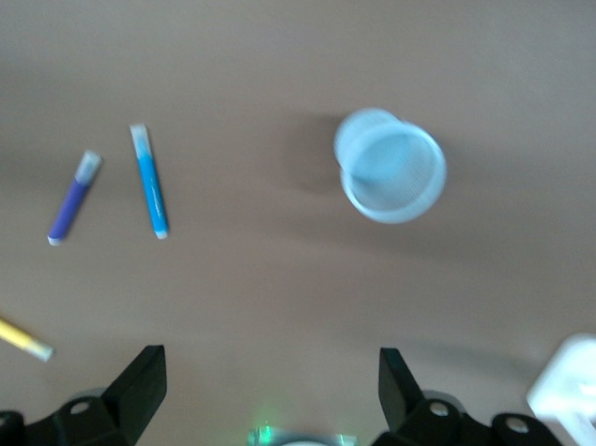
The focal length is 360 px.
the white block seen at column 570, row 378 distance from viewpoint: 56.3cm.
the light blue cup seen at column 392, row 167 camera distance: 41.2cm.
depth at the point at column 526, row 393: 59.5cm.
